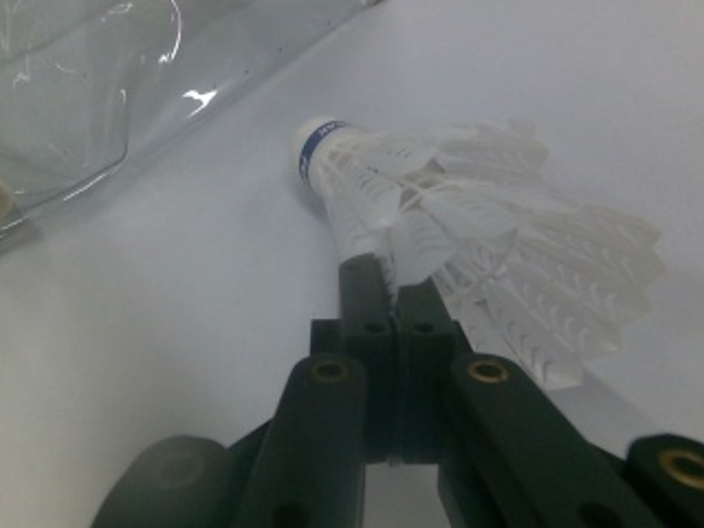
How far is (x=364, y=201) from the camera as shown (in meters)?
0.125

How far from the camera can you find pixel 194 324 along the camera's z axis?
6.17 inches

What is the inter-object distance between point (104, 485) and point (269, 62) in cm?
17.3

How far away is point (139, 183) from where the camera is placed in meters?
0.188

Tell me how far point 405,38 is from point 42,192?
0.538ft

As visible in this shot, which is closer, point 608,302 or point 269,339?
point 608,302

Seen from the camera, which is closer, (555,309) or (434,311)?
(434,311)

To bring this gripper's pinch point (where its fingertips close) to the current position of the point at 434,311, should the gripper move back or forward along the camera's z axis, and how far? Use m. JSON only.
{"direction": "back", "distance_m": 0.026}

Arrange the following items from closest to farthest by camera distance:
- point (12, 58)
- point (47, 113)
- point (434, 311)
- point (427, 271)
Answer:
1. point (434, 311)
2. point (427, 271)
3. point (47, 113)
4. point (12, 58)

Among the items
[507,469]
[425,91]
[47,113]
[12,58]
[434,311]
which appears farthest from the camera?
[12,58]

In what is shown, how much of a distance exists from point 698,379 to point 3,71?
12.44 inches

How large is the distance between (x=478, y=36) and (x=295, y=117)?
8.2 centimetres

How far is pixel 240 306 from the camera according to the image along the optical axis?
0.515ft

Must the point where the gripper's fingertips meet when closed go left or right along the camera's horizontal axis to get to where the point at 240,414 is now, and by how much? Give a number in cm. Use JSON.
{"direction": "left", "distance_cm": 3.8}

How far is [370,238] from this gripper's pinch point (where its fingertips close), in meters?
0.014

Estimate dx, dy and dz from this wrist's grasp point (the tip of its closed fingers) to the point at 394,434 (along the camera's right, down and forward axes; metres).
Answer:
(0.002, 0.023, -0.031)

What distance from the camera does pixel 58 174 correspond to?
195 mm

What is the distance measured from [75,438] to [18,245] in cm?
8.6

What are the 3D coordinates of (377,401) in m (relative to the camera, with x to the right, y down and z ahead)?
(0.004, 0.023, 0.081)

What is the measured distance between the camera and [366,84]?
19.4cm

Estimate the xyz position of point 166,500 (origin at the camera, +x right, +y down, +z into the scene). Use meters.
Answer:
(-0.020, 0.025, 0.050)

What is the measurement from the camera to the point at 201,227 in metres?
0.174

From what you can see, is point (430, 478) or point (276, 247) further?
point (276, 247)

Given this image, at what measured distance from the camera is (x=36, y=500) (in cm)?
13.8

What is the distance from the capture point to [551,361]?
0.375 feet

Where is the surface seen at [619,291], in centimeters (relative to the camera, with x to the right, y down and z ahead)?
(6.7, 0.7, 12.1)

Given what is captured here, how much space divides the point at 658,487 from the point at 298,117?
0.558 ft
